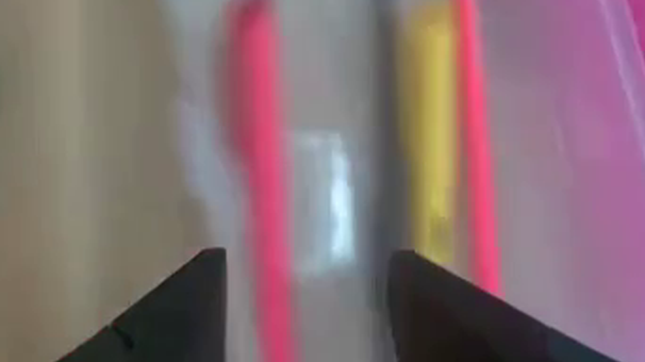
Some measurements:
lateral/vertical alignment correction for the pink pen @ (x=251, y=10)
[A] left: 1 cm; down: 4 cm [B] left: 1 cm; up: 4 cm

[B]

the depth at the pink pen @ (x=251, y=10)?
[A] 5 cm [B] 19 cm [C] 10 cm [D] 37 cm

[B]

